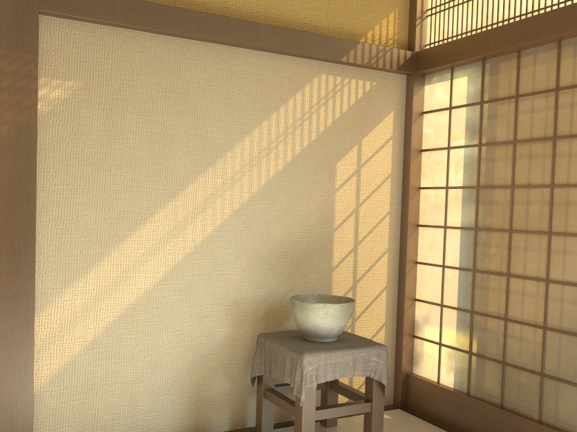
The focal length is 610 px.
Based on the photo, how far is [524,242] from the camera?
3378 mm

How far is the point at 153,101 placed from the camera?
10.8 feet

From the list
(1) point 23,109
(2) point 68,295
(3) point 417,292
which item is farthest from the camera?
(3) point 417,292

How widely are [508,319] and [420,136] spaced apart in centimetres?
134

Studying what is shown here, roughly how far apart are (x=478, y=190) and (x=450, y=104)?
597mm

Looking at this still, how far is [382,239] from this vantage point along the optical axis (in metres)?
4.07

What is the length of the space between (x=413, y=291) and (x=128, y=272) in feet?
6.30

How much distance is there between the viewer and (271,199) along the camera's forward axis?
3.66m

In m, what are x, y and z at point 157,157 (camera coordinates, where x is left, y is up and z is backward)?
(0.71, 0.32, -3.31)

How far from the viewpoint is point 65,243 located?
10.1ft

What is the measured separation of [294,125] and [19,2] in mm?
1608

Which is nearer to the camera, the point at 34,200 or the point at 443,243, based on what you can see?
the point at 34,200

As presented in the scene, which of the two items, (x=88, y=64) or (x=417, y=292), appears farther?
(x=417, y=292)

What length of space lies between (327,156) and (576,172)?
1417mm

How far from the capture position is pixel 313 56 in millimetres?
3690

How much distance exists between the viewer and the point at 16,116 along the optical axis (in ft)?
9.50

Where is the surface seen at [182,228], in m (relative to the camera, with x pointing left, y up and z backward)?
(0.59, -0.07, -3.39)

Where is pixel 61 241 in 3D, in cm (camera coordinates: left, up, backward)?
(115, -13, -308)

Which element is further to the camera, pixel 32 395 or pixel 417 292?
pixel 417 292

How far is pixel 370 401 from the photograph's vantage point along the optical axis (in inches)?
129

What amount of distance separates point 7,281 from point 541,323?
2.72 meters

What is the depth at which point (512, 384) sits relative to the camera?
3.42 m

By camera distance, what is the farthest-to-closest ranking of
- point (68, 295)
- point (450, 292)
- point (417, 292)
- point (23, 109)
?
1. point (417, 292)
2. point (450, 292)
3. point (68, 295)
4. point (23, 109)
